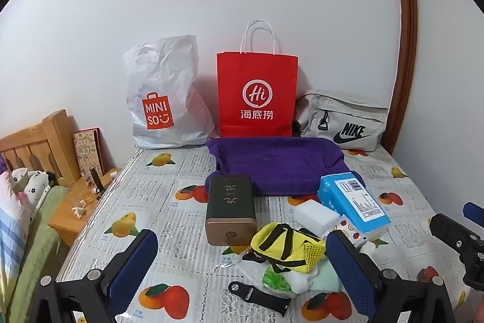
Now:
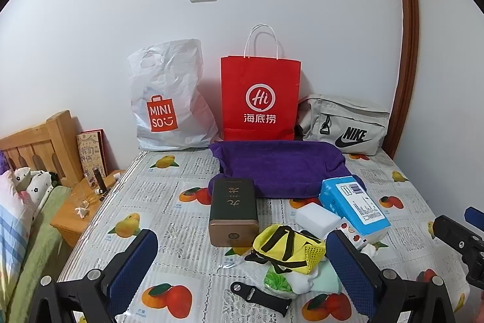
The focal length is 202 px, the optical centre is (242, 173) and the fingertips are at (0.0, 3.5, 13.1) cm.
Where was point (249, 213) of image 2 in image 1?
[246, 211]
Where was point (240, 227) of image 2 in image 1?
[237, 226]
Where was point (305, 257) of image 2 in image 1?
[304, 256]
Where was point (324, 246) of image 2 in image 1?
[323, 245]
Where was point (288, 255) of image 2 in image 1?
[286, 254]
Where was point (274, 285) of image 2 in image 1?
[272, 285]
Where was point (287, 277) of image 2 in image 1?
[286, 277]
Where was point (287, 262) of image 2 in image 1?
[285, 261]
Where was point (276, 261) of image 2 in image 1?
[275, 260]
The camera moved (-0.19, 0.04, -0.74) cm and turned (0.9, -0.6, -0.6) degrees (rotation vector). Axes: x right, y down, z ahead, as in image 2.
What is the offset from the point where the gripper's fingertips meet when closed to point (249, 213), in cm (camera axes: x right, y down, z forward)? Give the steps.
Same point in image 1: (246, 211)
Lens distortion: small
With the camera's turn undone = (246, 211) rotated by (-0.9, 0.6, 0.6) degrees = (248, 214)
Disparity in x = 248 - 249 = -1 px, too small to triangulate
Depth ~ 32.2 cm
Right of the camera = (x - centre x) * depth / focal length = (249 - 242) * 32.2 / 202 = 1.1 cm
Down from the camera = (y - centre y) * depth / focal length = (213 - 173) * 32.2 / 202 = 6.4 cm
From the fingertips = (right, down, depth) - fingertips = (1.1, 6.4, 32.2) - (0.0, 3.5, 13.1) = (1.1, 2.9, 19.1) cm
Between the fingers? no
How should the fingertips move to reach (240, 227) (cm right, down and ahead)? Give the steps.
Same point in image 1: (237, 226)
Lens distortion: small
With the camera's turn undone = (237, 226) rotated by (-0.9, 0.6, 0.6) degrees = (239, 229)
Disparity in y = 229 - 227 = 2 px, too small to triangulate
Depth ~ 30.9 cm
Right of the camera ~ -0.3 cm
Down from the camera ~ 8.5 cm
From the fingertips = (right, down, depth) - fingertips = (-0.3, 8.5, 30.9) - (0.0, 3.5, 13.1) = (-0.3, 5.0, 17.8) cm
Between the fingers? no
